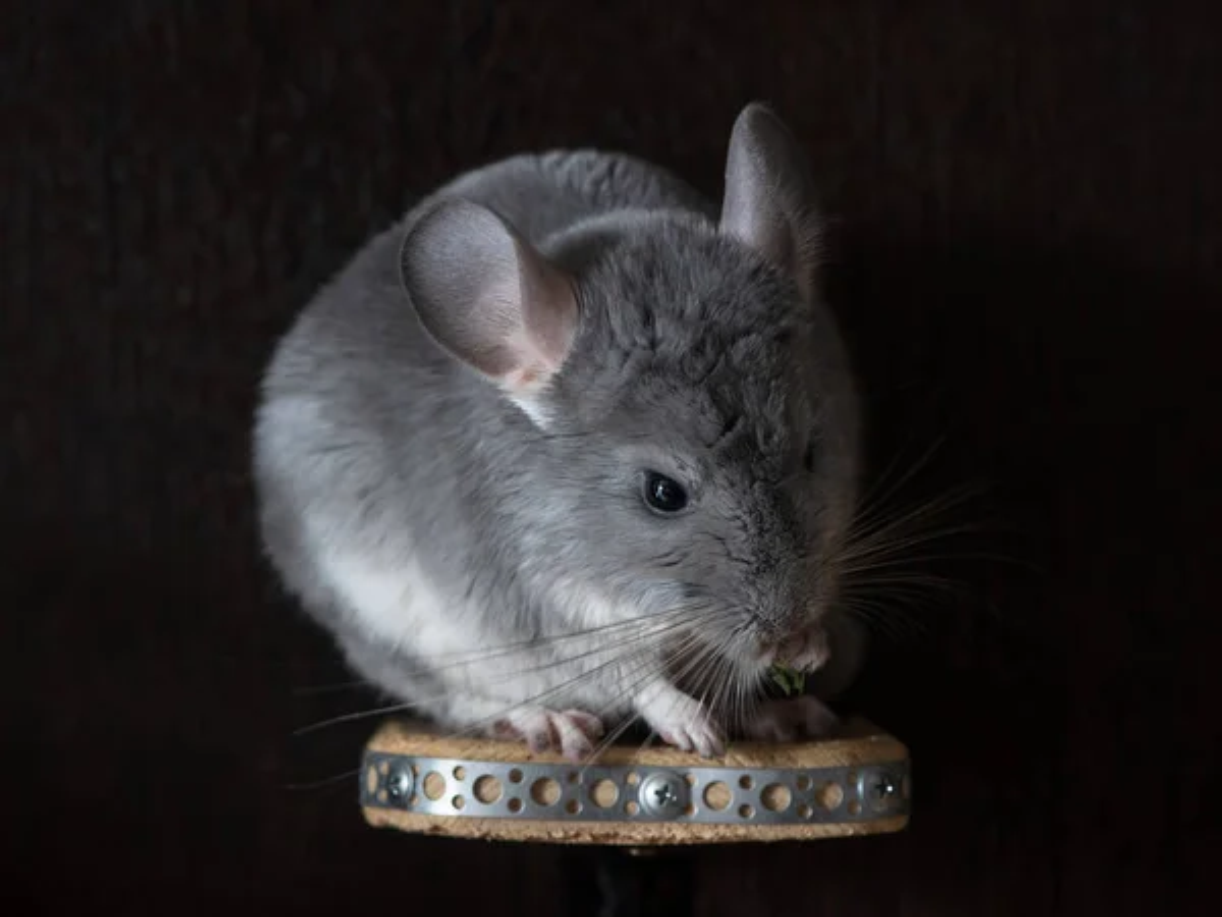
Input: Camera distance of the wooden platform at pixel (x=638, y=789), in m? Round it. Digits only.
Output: 0.62
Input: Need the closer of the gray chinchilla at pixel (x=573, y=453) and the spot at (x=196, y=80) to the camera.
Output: gray chinchilla at pixel (x=573, y=453)
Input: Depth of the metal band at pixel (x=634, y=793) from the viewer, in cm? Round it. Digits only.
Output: 63
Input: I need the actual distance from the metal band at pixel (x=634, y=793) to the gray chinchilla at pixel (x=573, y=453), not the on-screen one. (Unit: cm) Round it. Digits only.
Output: 8
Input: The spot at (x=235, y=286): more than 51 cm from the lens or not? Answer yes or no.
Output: Yes.
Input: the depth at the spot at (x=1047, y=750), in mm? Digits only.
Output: 784
